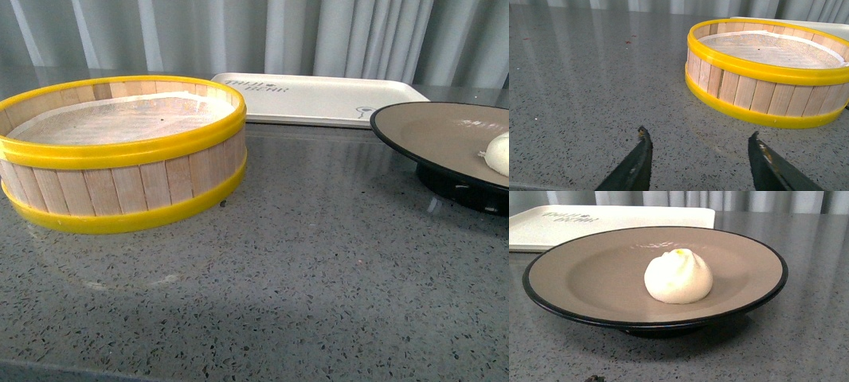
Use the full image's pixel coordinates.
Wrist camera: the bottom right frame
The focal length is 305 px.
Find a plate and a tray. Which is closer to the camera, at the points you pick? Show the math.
Plate: at (588, 279), depth: about 28.0 cm
Tray: at (528, 232), depth: about 51.1 cm
Depths: 28.0 < 51.1
Closer to the camera: plate
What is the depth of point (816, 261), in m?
0.412
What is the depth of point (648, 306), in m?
0.266
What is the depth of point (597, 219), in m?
0.593
